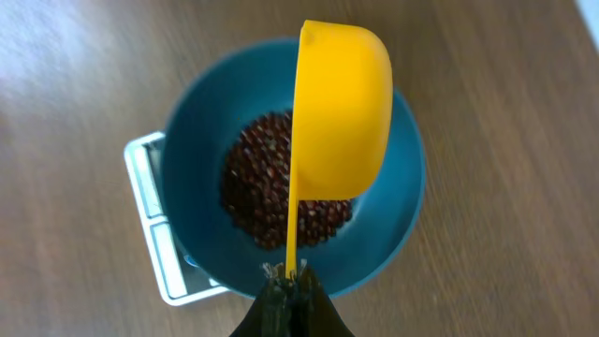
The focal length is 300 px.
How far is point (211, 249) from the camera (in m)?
0.20
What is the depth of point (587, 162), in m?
0.30
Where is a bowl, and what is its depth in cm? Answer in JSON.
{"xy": [244, 88], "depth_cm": 23.3}
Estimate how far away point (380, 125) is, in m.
0.10
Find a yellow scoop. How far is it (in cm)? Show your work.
Position in the image: (343, 82)
Edges: (291, 148), (384, 155)
Apparent size = √((384 - 291)² + (155 - 148)²) = 93 px
Real size ≈ 3.1 cm
Distance = focal length × real size / apparent size = 300 × 3.1 / 93 = 10.0 cm
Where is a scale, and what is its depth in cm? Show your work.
Position in the image: (185, 285)
Edges: (132, 141), (197, 300)
Apparent size = √((197 - 132)² + (300 - 141)²) = 172 px
Real size ≈ 15.5 cm
Distance = focal length × real size / apparent size = 300 × 15.5 / 172 = 27.0 cm
